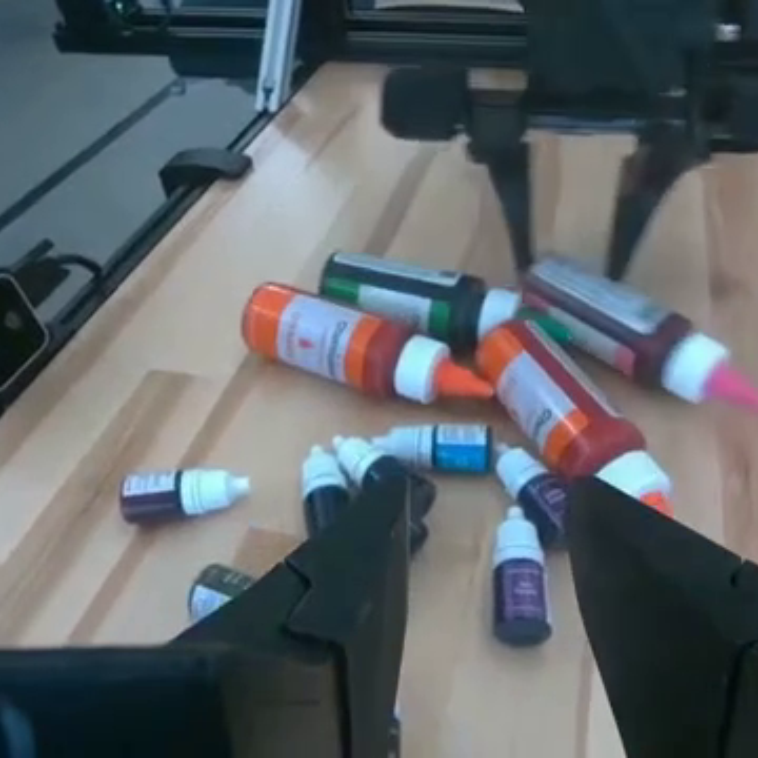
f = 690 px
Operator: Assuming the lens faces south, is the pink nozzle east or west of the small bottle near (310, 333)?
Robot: West
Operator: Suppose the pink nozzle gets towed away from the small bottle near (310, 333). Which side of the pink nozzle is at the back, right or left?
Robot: Left
